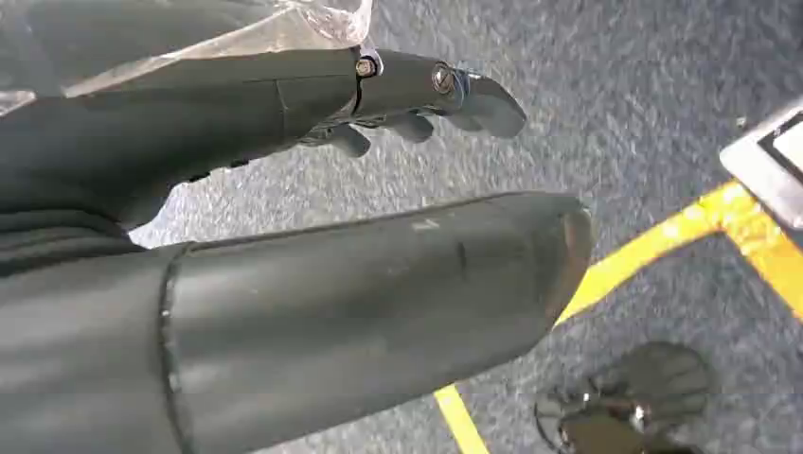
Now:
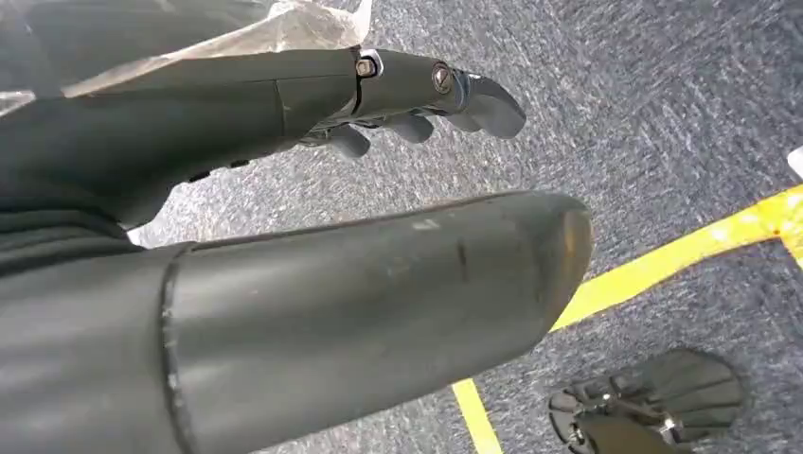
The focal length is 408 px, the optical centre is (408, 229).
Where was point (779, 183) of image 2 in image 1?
[716, 179]
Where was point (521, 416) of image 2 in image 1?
[509, 427]
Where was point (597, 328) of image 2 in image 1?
[571, 332]
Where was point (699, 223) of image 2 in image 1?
[651, 223]
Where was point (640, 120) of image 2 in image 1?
[589, 132]
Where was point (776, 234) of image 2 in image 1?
[720, 226]
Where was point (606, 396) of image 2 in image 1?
[586, 397]
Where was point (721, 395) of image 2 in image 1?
[690, 383]
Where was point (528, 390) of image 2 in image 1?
[514, 400]
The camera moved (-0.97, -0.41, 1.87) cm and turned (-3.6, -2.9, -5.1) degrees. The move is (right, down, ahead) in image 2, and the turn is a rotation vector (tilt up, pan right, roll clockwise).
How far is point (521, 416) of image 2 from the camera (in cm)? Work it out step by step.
Match in image 1: (509, 427)
Lens distortion: small
Corrected for the turn = (509, 427) rotated by (3.6, 2.9, 5.1) degrees = (511, 407)
Parallax in x = 511 - 521 = -10 px
Pixels from centre = 511 - 408 = 103 px
Depth = (focal length * move right - pixels from centre * move ahead) / parallax = (408 * (-0.97) - 103 * 1.87) / (-10) = (-395.76 - 192.61) / (-10) = -588.37 / (-10) = 58.8 cm
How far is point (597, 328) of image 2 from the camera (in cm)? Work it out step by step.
Match in image 1: (571, 332)
Lens distortion: small
Corrected for the turn = (571, 332) rotated by (3.6, 2.9, 5.1) degrees = (584, 322)
Parallax in x = 584 - 597 = -13 px
Pixels from centre = 584 - 408 = 176 px
Depth = (focal length * move right - pixels from centre * move ahead) / parallax = (408 * (-0.97) - 176 * 1.87) / (-13) = (-395.76 - 329.12) / (-13) = -724.88 / (-13) = 55.8 cm
